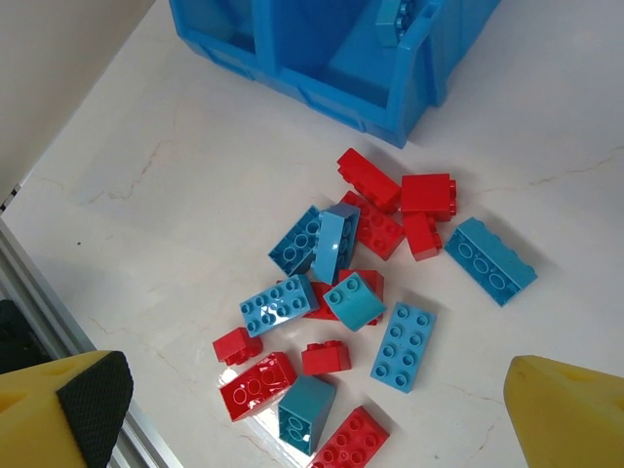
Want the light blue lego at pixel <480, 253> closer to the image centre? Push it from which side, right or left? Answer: right
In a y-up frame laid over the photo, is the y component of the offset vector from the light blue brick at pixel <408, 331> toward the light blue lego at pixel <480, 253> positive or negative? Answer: positive
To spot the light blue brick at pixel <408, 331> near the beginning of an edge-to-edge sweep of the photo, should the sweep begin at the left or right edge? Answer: right
